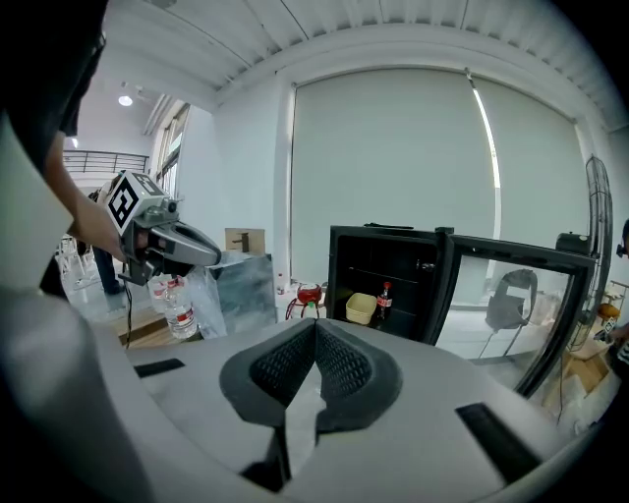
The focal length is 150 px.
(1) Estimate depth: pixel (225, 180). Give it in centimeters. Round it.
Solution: approx. 143 centimeters
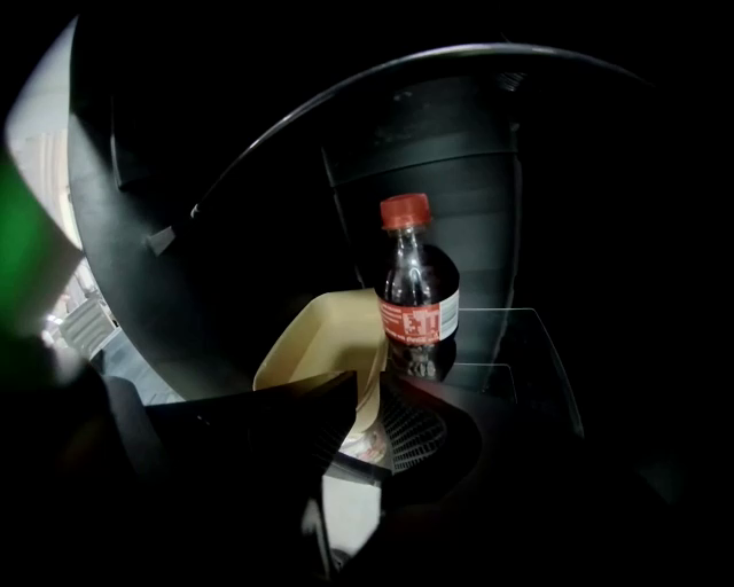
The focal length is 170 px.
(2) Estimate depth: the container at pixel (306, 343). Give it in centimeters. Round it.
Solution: approx. 21 centimeters
